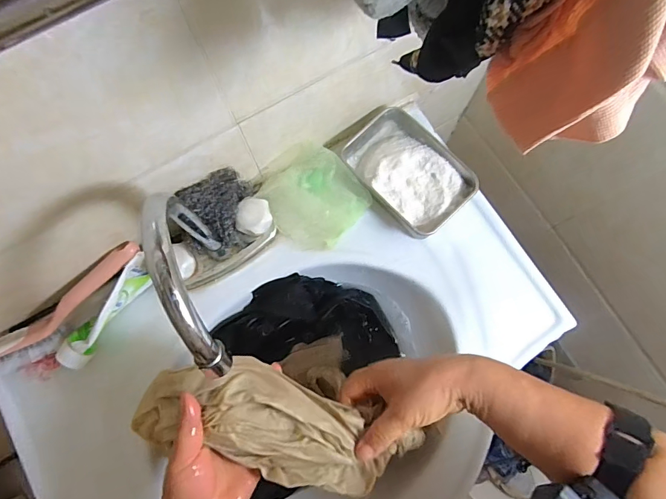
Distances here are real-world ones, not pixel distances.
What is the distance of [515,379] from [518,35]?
0.26 m

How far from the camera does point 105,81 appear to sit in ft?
0.89

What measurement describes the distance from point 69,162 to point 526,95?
0.31m

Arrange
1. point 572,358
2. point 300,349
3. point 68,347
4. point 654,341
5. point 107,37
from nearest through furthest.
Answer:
point 107,37
point 68,347
point 300,349
point 654,341
point 572,358

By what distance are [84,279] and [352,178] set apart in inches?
12.59

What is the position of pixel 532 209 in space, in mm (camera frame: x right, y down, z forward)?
(334, -67, 707)

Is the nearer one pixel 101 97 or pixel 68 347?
pixel 101 97

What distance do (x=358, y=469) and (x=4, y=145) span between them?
1.223 ft

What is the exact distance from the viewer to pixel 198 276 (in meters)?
0.49

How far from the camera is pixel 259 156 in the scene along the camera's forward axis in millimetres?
472

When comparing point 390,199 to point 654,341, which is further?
point 654,341

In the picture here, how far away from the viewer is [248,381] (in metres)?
0.36

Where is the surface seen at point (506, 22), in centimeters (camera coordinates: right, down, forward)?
(6.2, -8.1, 15.3)

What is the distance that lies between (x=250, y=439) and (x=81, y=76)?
0.29m

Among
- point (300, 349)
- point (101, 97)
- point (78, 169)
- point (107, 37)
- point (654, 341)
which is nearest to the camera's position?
point (107, 37)

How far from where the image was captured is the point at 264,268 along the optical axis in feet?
1.68

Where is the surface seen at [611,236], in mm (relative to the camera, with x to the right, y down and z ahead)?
(373, -17, 564)

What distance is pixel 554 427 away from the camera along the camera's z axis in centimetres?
30.6

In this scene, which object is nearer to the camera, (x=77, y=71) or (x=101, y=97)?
(x=77, y=71)

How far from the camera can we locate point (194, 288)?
50.4cm

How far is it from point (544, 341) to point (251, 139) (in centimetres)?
39.6

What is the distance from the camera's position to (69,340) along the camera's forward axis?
45.8 centimetres

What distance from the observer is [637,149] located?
1.518ft
